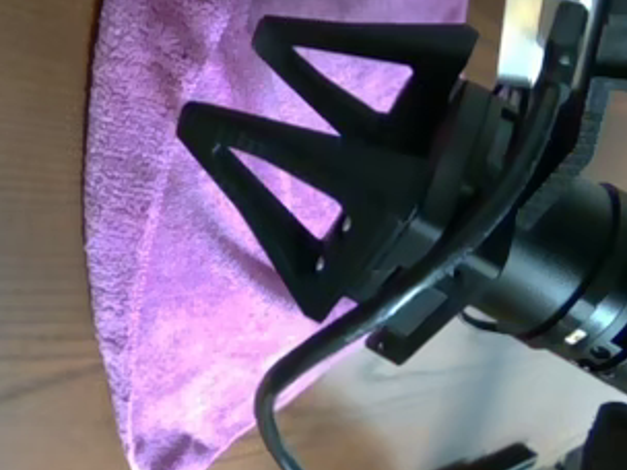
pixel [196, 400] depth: 0.381 metres.
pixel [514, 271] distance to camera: 0.205 metres.
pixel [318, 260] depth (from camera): 0.215 metres.
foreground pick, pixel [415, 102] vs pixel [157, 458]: Pixel [415, 102].
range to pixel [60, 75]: 0.249 metres.
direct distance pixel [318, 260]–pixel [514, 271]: 0.059 metres.
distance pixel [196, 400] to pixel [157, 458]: 0.037 metres.
